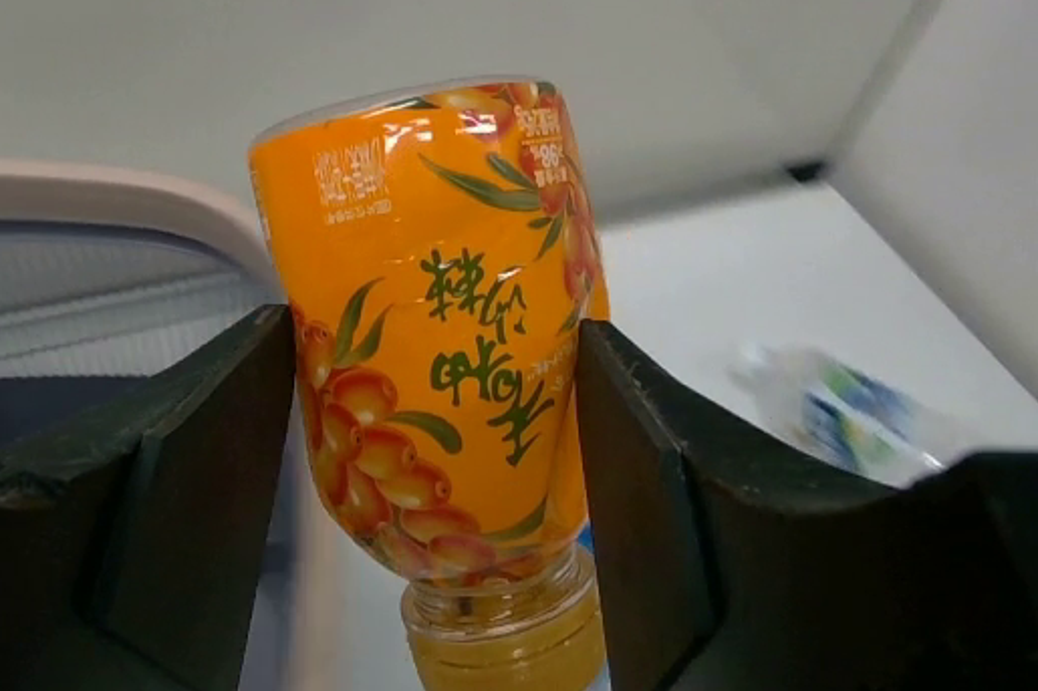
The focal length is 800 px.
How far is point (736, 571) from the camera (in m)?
0.061
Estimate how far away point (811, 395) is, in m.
0.570
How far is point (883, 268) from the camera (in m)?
0.763
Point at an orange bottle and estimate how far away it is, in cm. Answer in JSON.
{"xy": [428, 210], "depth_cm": 12.8}
